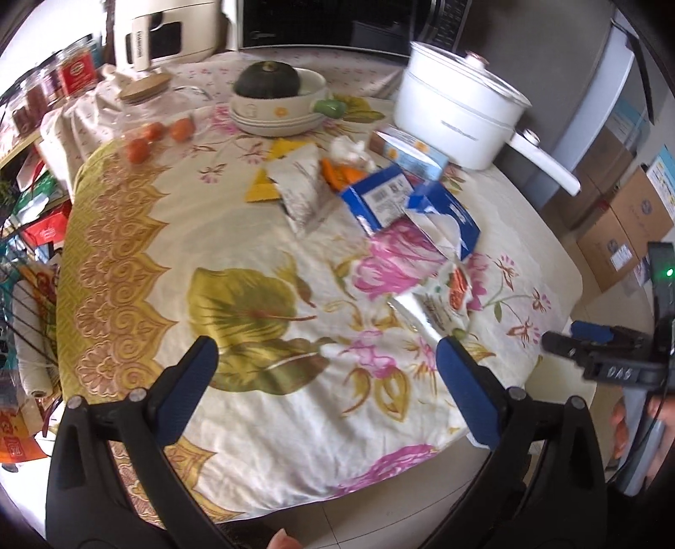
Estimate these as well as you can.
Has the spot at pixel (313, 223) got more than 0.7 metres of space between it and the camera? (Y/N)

N

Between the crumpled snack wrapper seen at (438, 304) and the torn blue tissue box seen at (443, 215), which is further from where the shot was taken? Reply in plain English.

As for the torn blue tissue box seen at (443, 215) and the crumpled snack wrapper seen at (438, 304), the farther away is the torn blue tissue box.

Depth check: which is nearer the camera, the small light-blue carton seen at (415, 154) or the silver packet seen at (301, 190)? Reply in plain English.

Of the small light-blue carton seen at (415, 154) and the silver packet seen at (301, 190), the shallower in depth is the silver packet.

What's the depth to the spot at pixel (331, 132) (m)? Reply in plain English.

In this image, the depth of the spot at pixel (331, 132) is roughly 0.383 metres.

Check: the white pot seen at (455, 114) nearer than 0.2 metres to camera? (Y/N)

N

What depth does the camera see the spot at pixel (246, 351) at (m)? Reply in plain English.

The distance from the camera to the spot at pixel (246, 351) is 0.202 metres.

